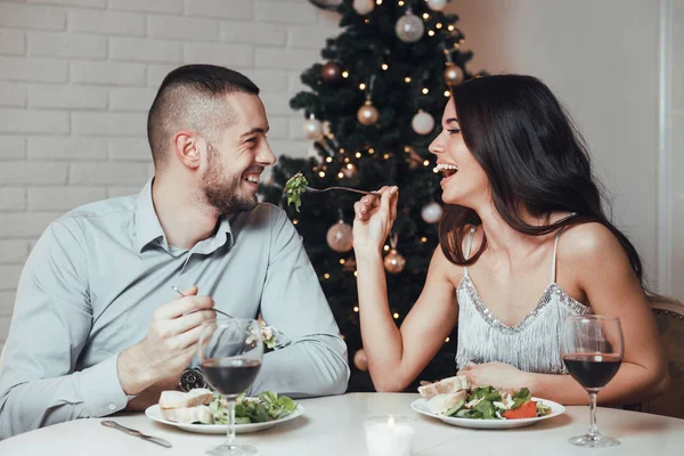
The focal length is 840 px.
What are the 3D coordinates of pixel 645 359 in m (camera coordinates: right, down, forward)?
(0.67, 0.29, 1.87)

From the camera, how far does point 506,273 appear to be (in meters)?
2.18

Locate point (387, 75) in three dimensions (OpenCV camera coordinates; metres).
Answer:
(0.19, -0.63, 3.50)

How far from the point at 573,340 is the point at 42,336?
3.68 ft

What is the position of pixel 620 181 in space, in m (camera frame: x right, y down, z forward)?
(1.51, -0.25, 4.56)

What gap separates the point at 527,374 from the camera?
1.76 meters

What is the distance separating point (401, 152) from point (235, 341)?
2331 millimetres

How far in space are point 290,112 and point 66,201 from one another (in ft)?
3.63

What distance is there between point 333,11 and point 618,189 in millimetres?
1819

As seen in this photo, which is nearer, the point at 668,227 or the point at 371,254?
the point at 371,254

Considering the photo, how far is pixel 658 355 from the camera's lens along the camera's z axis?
6.18ft

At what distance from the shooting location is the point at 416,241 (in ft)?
11.4

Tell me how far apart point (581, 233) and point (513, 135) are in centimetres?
29

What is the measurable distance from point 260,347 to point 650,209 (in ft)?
12.5

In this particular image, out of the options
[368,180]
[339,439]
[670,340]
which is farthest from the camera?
[368,180]

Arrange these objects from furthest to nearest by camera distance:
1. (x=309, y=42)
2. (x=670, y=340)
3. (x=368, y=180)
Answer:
(x=309, y=42) → (x=368, y=180) → (x=670, y=340)

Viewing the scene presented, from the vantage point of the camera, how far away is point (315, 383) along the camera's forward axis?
6.02ft

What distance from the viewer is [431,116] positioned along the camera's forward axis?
3434 mm

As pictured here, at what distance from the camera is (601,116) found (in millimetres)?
4523

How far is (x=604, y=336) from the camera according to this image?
133 cm

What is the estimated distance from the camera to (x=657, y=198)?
4.62m

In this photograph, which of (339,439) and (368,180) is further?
(368,180)

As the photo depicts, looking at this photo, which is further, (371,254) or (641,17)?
(641,17)
